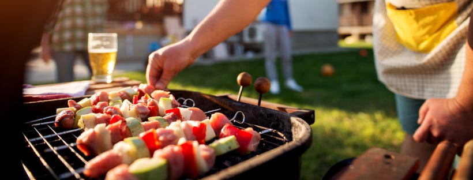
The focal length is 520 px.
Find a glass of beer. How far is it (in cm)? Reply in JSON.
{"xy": [102, 56], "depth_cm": 144.3}
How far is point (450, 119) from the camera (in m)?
1.002
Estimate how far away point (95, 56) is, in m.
1.442
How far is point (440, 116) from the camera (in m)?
1.012
